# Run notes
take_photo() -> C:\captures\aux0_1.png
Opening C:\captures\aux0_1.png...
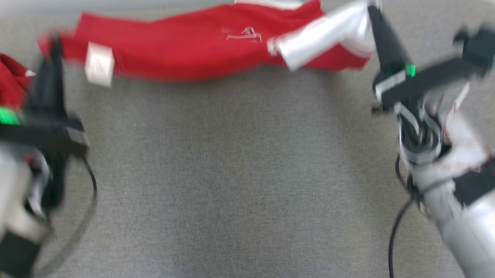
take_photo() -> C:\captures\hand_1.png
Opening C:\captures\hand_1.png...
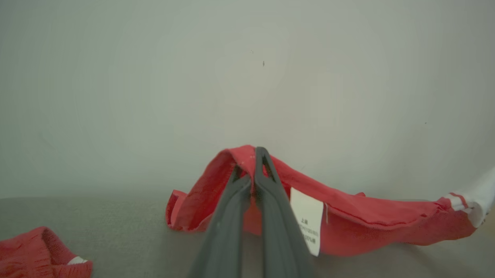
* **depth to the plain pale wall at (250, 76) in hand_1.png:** 39.1 centimetres.
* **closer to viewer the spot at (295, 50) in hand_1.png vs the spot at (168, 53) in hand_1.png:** The spot at (168, 53) in hand_1.png.
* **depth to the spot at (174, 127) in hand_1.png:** 38.7 centimetres.
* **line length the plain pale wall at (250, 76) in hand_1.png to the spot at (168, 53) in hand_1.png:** 15.6 centimetres.
